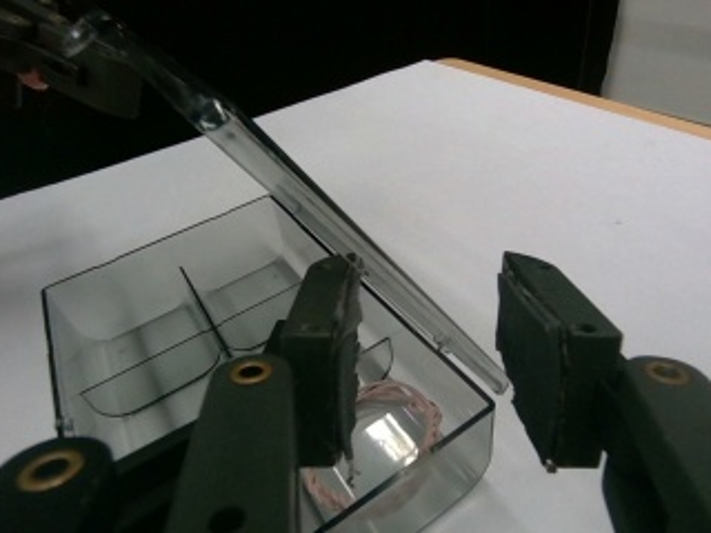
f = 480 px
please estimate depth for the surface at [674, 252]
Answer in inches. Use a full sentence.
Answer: Relative to the camera, the surface at [674, 252] sits at a depth of 9.8 in.
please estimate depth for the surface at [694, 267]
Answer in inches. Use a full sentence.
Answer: Relative to the camera, the surface at [694, 267] sits at a depth of 9.4 in.
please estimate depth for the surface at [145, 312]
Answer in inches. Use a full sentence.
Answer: Relative to the camera, the surface at [145, 312] sits at a depth of 10.8 in.
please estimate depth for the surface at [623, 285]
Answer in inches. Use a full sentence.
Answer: Relative to the camera, the surface at [623, 285] sits at a depth of 9.4 in.
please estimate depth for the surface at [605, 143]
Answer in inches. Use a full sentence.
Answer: Relative to the camera, the surface at [605, 143] sits at a depth of 13.8 in.
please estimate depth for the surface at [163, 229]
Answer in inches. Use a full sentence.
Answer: Relative to the camera, the surface at [163, 229] sits at a depth of 14.0 in.
